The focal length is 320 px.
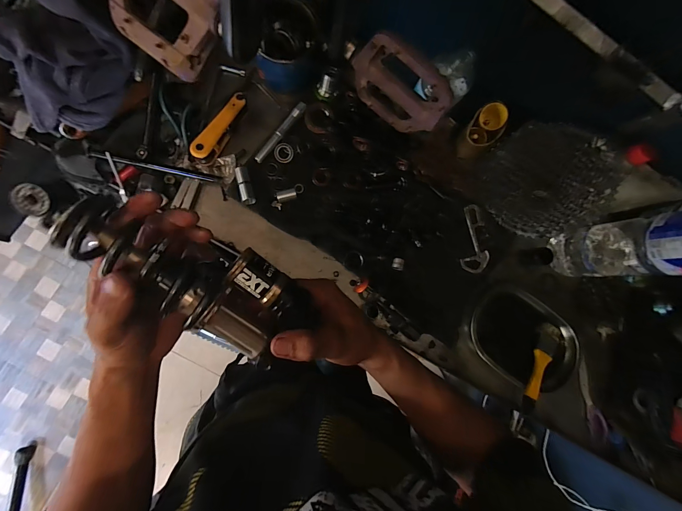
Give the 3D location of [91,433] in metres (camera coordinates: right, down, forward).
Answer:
(-0.224, 0.160, 0.284)

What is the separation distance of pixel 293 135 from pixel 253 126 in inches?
2.74

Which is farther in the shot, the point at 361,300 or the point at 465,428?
the point at 361,300

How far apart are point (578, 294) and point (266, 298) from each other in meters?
0.649

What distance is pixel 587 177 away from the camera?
0.484 metres

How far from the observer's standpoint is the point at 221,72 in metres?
0.538

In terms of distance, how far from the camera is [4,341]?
1.190 m

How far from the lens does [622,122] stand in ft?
1.435

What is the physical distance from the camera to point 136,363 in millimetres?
282

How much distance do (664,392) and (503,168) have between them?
1.627ft

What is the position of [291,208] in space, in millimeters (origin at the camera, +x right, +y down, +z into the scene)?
(-85, -80, 541)

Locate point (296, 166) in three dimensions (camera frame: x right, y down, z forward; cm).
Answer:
(-7.8, -15.5, 54.7)

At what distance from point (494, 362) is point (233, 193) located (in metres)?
0.535

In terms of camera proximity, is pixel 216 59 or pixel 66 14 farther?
pixel 216 59

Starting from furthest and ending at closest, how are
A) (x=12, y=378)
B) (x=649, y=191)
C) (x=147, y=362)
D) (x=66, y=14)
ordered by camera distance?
(x=12, y=378)
(x=649, y=191)
(x=66, y=14)
(x=147, y=362)

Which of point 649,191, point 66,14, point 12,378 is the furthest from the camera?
point 12,378

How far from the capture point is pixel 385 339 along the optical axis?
32.6 cm

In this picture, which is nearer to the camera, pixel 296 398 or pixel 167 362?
pixel 296 398

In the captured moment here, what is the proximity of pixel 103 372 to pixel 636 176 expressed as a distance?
31.17 inches

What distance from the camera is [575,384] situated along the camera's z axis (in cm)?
59.4

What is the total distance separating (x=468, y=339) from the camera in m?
0.562

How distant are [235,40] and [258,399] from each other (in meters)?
0.361

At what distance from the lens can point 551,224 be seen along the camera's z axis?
54.8 cm
